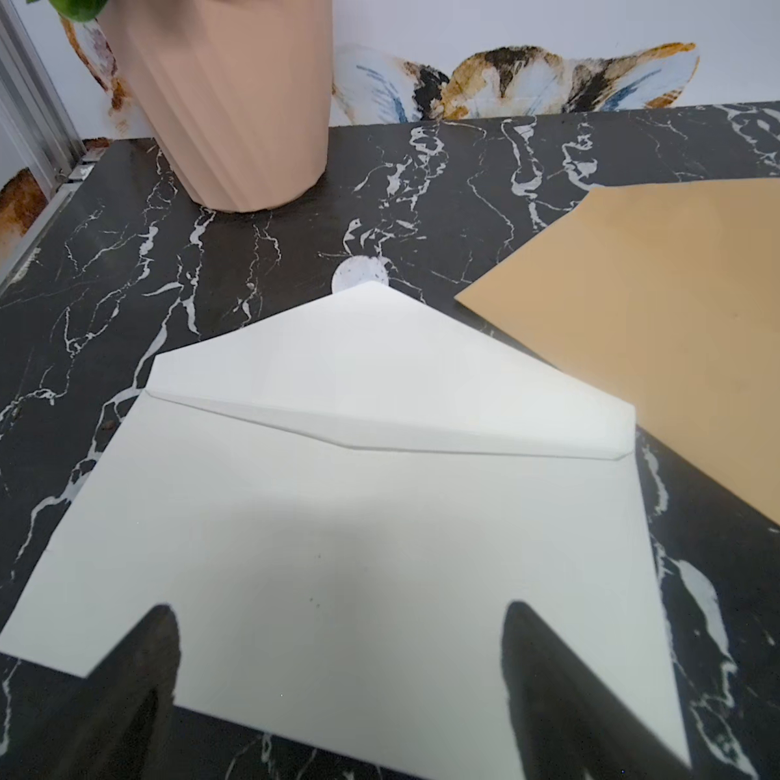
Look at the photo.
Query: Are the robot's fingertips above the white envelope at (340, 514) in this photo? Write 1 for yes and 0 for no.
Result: 0
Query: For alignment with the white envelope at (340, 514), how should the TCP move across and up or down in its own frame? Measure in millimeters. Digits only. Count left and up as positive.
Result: (1, -31)
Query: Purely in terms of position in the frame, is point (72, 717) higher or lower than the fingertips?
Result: lower
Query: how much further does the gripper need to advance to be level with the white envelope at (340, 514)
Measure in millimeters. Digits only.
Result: 66
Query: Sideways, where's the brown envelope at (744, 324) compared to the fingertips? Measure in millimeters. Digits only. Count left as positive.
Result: -188
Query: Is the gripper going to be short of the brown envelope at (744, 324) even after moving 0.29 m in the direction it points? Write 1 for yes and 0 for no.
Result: 0
